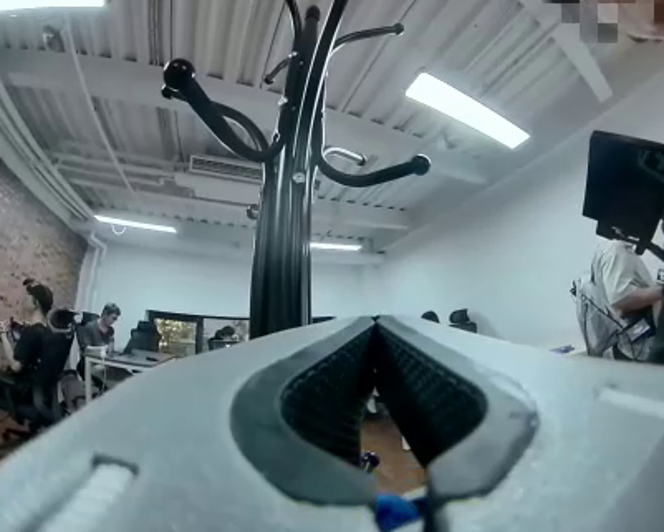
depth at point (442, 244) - 12 ft.
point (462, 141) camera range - 8 ft.
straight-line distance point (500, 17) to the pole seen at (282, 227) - 7 ft.
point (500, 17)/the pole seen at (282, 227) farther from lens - Point (500, 17).
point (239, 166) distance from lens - 8 ft.
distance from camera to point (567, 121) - 5 ft.
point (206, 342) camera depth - 16 ft.
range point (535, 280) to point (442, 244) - 5 ft.
